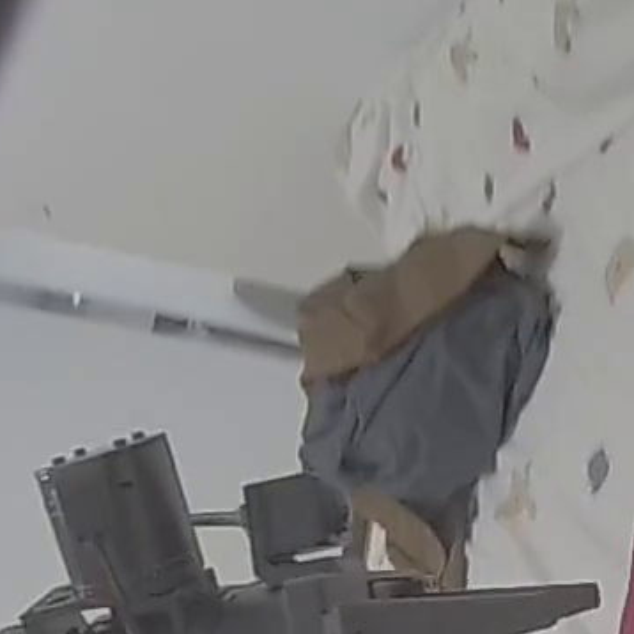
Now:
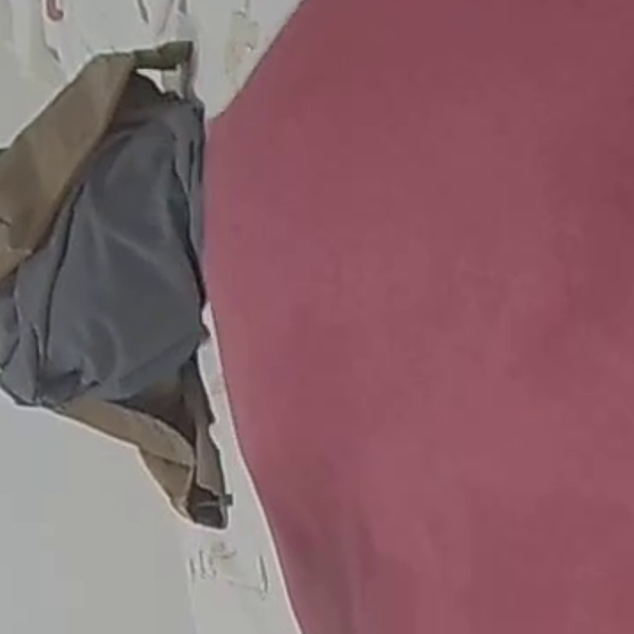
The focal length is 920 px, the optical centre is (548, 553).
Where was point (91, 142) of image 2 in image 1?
[454, 292]
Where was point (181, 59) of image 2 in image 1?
[534, 248]
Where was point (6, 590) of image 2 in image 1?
hidden
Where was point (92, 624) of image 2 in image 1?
out of view
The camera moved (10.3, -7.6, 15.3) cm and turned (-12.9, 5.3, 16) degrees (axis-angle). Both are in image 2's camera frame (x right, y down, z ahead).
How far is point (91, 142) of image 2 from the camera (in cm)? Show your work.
Same point in image 1: (454, 292)
Lens distortion: too large to triangulate
Depth ~ 67.8 cm
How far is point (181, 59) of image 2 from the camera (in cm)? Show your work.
Same point in image 1: (534, 248)
Lens distortion: too large to triangulate
Depth ~ 70.5 cm
